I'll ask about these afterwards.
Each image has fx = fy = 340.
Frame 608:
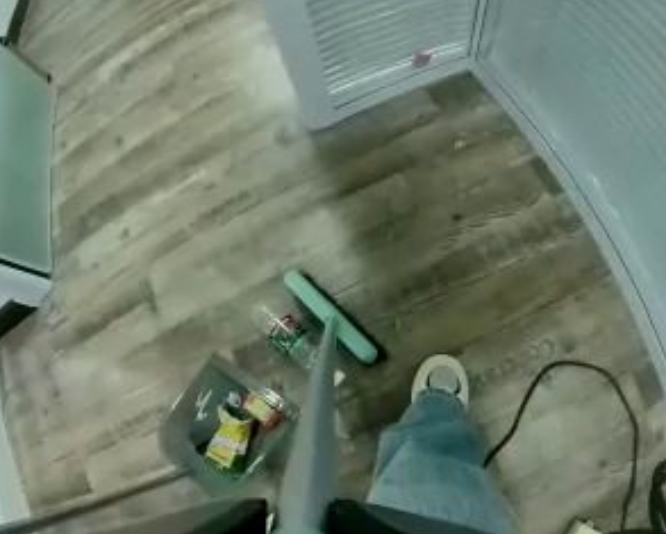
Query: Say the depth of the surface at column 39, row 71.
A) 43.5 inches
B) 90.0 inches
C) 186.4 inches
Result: A) 43.5 inches
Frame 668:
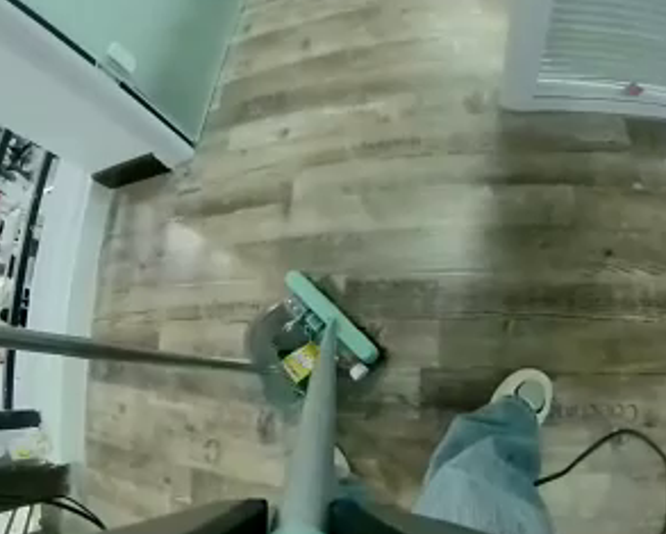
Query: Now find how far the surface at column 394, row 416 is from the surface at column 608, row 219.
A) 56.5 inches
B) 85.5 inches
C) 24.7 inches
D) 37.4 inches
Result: C) 24.7 inches
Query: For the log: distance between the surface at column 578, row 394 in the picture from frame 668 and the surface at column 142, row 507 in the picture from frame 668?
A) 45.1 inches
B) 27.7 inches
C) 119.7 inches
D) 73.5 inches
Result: A) 45.1 inches
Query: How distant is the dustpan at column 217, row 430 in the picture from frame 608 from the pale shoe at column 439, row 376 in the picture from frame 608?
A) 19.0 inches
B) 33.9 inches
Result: A) 19.0 inches
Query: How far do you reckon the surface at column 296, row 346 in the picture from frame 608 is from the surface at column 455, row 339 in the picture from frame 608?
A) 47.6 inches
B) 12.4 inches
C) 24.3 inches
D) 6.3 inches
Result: B) 12.4 inches
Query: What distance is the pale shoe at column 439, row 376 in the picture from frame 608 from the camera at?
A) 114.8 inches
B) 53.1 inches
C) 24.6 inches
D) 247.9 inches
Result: C) 24.6 inches
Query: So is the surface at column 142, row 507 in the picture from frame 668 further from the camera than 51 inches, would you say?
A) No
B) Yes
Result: A) No
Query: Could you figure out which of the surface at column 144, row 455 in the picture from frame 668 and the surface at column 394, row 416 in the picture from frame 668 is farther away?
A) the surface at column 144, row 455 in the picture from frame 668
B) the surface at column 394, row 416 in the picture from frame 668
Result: A) the surface at column 144, row 455 in the picture from frame 668
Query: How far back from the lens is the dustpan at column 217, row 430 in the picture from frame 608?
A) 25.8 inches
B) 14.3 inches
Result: A) 25.8 inches
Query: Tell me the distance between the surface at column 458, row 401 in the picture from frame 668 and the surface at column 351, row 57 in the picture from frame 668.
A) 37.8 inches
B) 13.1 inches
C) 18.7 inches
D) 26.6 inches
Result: A) 37.8 inches
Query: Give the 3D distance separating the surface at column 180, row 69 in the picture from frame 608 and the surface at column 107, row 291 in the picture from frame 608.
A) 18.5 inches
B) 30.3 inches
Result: B) 30.3 inches
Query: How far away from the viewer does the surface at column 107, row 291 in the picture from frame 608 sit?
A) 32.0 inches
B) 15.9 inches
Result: A) 32.0 inches
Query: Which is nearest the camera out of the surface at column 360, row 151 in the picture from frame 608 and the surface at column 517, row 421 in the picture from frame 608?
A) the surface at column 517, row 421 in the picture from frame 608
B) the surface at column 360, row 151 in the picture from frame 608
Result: A) the surface at column 517, row 421 in the picture from frame 608
